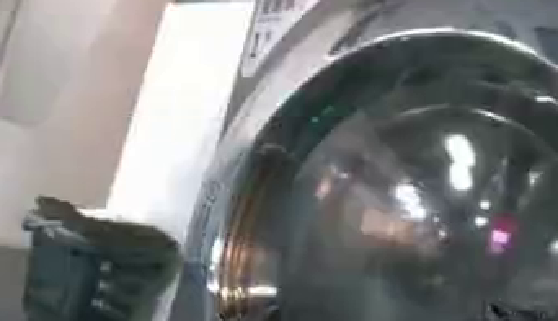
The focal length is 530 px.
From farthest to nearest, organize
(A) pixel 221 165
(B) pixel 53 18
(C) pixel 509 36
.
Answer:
(B) pixel 53 18 > (A) pixel 221 165 > (C) pixel 509 36

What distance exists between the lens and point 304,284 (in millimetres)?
551

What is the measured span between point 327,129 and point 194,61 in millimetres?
1732

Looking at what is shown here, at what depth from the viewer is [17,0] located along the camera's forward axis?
157.1cm

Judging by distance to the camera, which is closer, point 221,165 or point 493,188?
point 493,188

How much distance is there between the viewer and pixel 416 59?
45.9cm

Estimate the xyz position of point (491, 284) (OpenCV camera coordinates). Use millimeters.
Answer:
(177, 103, 416)

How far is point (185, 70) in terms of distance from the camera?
2.236m

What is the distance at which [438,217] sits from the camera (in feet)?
1.515

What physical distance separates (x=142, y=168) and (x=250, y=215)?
1.822 metres

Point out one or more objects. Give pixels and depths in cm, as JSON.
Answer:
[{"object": "door", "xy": [488, 193], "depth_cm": 42.9}]

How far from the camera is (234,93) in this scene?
67.7 cm

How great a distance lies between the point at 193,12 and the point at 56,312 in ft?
4.036

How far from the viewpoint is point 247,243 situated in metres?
0.577

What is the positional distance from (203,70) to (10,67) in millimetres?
693

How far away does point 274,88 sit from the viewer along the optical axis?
55.3 centimetres

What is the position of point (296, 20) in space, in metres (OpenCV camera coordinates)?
(0.022, -0.157, 0.610)

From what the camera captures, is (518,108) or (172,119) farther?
(172,119)
